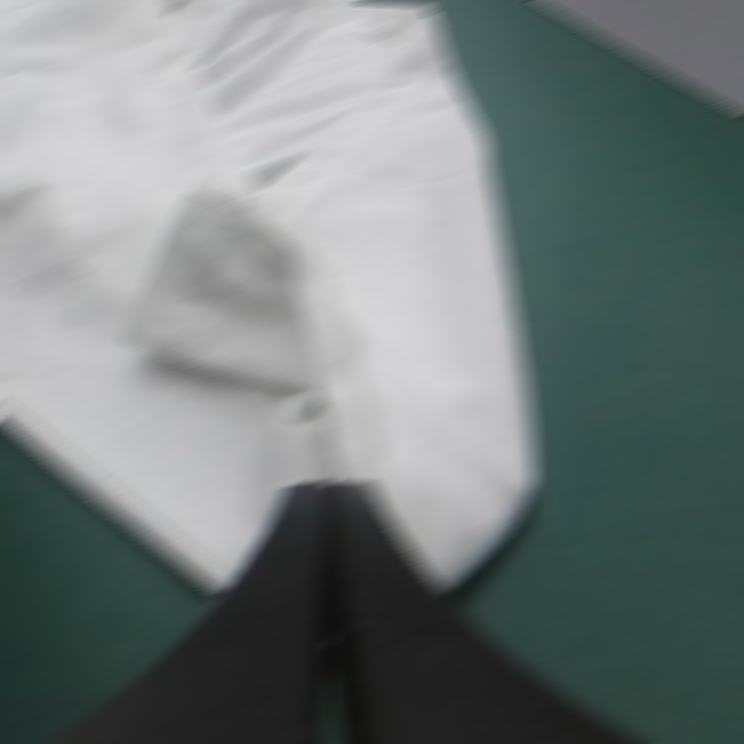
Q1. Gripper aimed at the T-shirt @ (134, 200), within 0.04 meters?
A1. Nope.

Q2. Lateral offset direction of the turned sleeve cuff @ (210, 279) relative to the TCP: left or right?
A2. Left.

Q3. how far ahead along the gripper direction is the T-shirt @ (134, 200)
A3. Roughly 0.201 meters.

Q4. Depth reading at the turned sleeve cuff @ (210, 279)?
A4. Roughly 0.256 meters.

